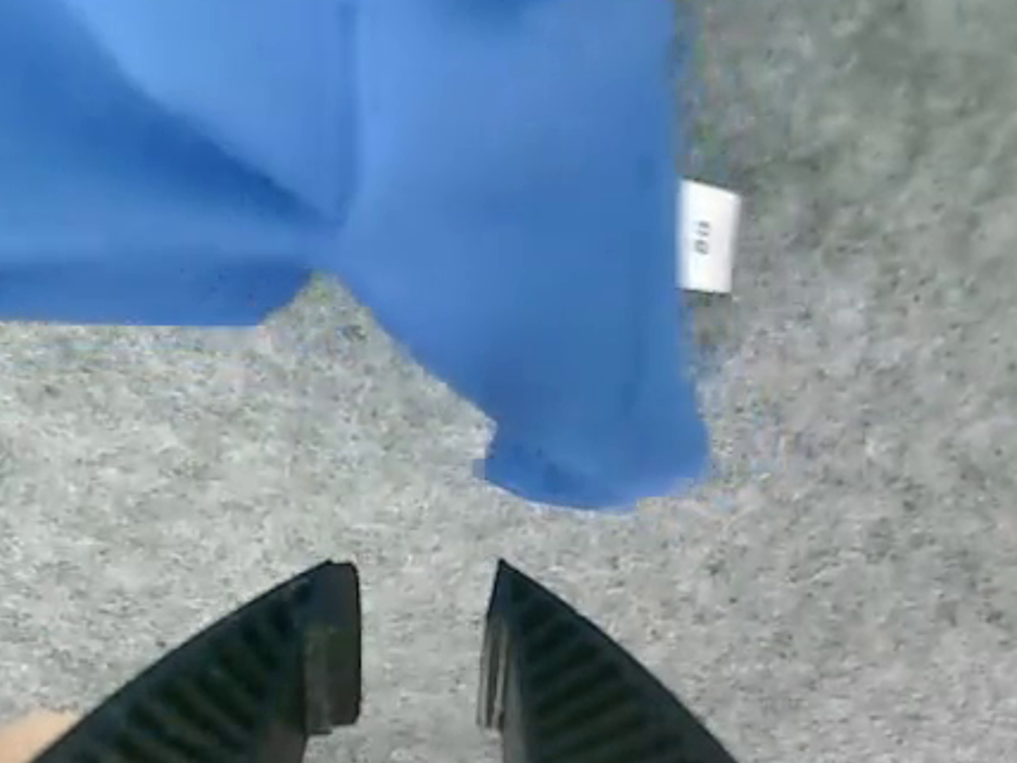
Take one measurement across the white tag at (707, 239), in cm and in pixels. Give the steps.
Physical size ≈ 1.7 cm
Opposite edges: (705, 290), (711, 186)
Apparent size = sqrt((711 - 705)^2 + (290 - 186)^2) = 104 px
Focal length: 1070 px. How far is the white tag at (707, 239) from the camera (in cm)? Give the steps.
Distance = focal length * physical size / apparent size = 1070 * 1.7 / 104 = 17.5 cm
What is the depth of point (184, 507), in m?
0.21
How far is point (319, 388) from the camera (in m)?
0.20
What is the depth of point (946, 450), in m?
0.19
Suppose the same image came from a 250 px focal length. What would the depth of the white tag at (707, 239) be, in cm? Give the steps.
Distance = focal length * physical size / apparent size = 250 * 1.7 / 104 = 4.1 cm
